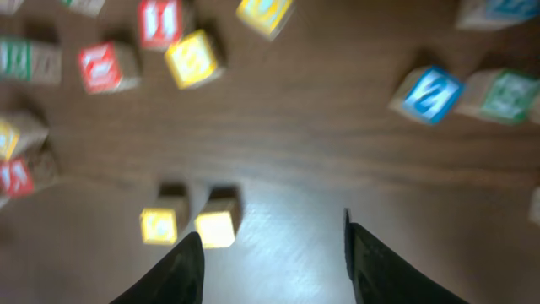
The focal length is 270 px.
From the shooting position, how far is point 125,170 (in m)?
0.265

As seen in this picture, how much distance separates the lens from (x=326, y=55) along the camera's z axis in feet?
0.729

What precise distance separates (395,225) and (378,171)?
5.5cm

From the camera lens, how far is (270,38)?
22.3 cm

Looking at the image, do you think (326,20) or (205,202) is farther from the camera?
(205,202)

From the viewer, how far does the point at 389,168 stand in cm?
23.8

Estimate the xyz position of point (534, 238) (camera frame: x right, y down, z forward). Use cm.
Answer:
(23.6, 7.8, 24.0)

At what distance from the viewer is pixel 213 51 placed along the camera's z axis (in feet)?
0.705

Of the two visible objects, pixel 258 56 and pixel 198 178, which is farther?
pixel 198 178

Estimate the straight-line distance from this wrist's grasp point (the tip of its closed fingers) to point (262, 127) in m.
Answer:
0.157

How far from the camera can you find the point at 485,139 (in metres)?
0.225

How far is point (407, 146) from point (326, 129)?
70 mm

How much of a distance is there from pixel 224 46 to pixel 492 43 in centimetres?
20.9

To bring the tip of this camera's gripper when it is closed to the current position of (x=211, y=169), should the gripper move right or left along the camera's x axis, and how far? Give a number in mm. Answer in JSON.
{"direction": "left", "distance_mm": 52}

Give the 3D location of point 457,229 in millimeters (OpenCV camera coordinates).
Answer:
(172, 71, 245)

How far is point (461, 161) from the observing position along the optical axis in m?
0.231

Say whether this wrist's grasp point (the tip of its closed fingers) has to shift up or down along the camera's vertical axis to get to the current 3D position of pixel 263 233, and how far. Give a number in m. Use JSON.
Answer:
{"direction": "down", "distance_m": 0.046}

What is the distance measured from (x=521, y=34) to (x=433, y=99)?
0.091 m

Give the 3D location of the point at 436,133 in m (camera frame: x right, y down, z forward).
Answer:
(0.142, -0.015, 0.228)

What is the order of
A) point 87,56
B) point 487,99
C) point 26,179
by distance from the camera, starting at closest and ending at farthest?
point 487,99, point 87,56, point 26,179

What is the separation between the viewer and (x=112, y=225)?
281mm

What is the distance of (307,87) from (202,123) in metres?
0.097

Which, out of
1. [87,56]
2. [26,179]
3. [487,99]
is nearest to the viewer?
[487,99]

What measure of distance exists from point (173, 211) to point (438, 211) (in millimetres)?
236

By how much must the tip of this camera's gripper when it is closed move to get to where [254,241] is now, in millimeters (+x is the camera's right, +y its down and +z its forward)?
(-12, 54, 174)

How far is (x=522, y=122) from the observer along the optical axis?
219mm

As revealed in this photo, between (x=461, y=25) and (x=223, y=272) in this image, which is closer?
(x=461, y=25)
